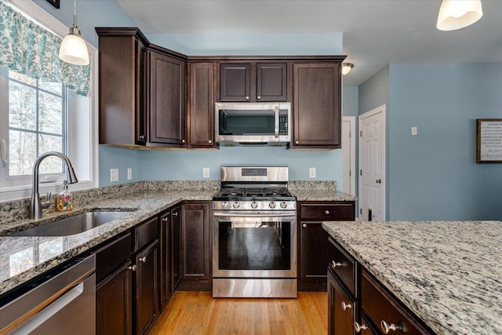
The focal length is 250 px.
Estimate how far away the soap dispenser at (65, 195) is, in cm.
161.8
